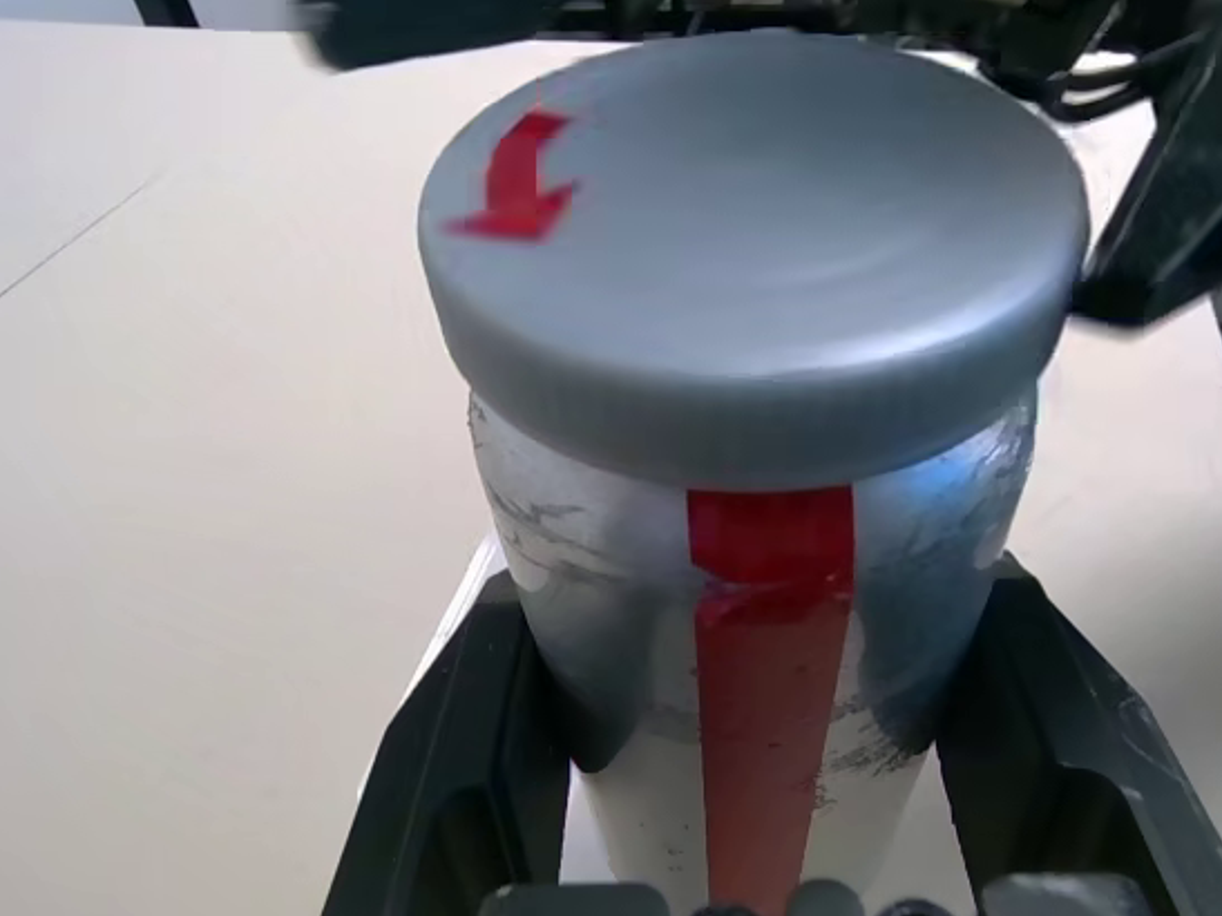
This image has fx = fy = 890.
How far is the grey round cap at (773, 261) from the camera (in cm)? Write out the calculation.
Real size ≈ 5.3 cm
Endpoints: (425, 261), (1080, 261)
Size in the image = 1080 − 425 = 655 px
Depth = focal length × real size ÷ size in the image = 890 × 5.3 ÷ 655 = 7.2 cm
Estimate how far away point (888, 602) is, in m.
0.082
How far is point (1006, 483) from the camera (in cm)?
8.3
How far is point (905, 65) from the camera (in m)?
0.089
